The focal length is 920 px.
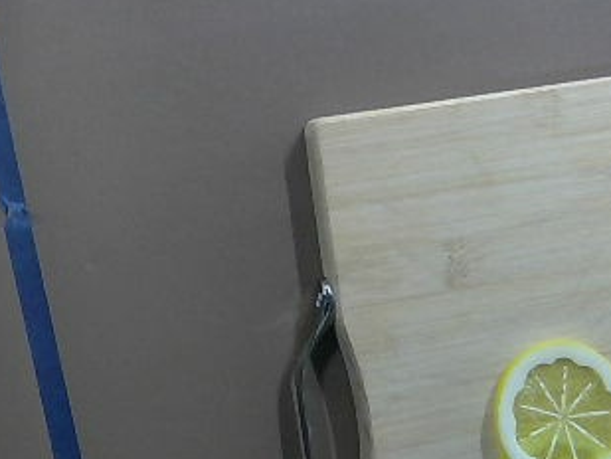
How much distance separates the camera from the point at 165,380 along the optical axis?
36.0cm

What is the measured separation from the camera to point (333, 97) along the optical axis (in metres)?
0.369

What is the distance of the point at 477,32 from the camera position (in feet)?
1.251

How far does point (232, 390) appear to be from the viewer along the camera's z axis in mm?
366

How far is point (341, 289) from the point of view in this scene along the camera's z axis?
14.15 inches

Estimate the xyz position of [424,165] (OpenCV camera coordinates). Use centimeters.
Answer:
(4.7, -2.5, 36.5)

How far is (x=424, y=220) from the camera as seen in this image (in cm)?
36.6

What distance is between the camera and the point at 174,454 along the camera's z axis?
14.26 inches

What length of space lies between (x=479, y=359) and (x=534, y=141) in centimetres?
9.0

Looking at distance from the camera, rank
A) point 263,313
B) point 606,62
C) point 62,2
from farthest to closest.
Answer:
point 606,62, point 263,313, point 62,2

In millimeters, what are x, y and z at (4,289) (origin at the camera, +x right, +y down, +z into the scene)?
(-114, 23, 345)

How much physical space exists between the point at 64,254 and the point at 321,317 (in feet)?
0.337

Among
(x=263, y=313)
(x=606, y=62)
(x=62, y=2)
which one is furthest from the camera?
(x=606, y=62)

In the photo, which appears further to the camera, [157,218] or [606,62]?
[606,62]

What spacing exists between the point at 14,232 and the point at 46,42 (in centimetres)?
7.3

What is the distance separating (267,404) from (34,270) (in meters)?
0.106

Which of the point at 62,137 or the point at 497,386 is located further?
the point at 497,386

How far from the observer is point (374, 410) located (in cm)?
36.5

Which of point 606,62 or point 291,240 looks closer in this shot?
point 291,240

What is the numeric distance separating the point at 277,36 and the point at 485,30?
0.286 ft

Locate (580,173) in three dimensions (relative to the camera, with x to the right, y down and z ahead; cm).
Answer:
(11.1, -2.3, 37.8)

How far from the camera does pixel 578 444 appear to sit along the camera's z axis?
37.8 cm

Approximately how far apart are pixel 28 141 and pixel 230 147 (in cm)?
7.7
